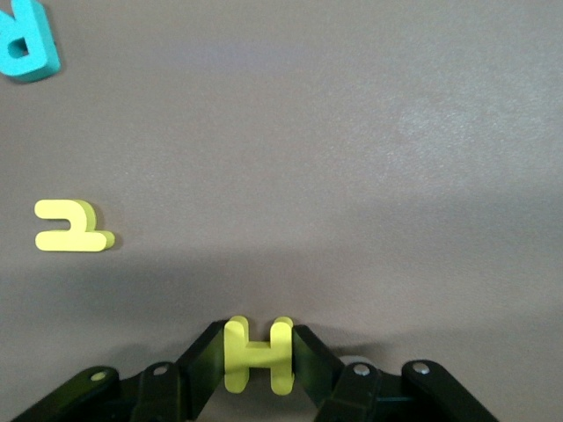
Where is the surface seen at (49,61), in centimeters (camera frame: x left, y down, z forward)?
(10.6, -6.9, 15.3)

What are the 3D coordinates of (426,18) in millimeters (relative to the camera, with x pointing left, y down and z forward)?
(-61, -83, 144)

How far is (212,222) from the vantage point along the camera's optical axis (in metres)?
0.155

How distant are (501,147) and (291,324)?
117 mm

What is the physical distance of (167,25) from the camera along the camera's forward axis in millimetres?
155

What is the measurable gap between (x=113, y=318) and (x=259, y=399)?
7.8 cm

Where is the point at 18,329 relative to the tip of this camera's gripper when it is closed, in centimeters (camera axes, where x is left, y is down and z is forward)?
(11.9, -0.3, 0.1)

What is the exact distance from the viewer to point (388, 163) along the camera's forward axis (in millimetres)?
147

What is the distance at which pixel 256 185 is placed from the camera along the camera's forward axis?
15.3 cm

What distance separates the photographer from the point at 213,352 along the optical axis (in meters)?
0.133

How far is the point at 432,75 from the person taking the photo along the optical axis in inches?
5.69

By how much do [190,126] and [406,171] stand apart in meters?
0.098

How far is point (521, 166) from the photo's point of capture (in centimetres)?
14.2

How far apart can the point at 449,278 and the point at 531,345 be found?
0.045 metres

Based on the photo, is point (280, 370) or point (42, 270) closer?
point (280, 370)

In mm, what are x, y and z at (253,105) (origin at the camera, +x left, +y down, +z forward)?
(13, -48, 152)

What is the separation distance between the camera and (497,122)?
0.468 feet

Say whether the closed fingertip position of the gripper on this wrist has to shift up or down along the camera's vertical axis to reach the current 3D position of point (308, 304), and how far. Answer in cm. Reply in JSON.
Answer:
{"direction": "up", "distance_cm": 1.9}

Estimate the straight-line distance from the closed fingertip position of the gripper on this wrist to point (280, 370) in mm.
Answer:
25

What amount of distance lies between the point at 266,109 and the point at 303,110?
1.6cm

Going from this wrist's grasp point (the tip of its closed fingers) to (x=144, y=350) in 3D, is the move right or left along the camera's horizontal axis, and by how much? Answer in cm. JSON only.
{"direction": "left", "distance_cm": 5.4}

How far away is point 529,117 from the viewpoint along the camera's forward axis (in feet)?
0.464

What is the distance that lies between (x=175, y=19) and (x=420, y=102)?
0.380 ft
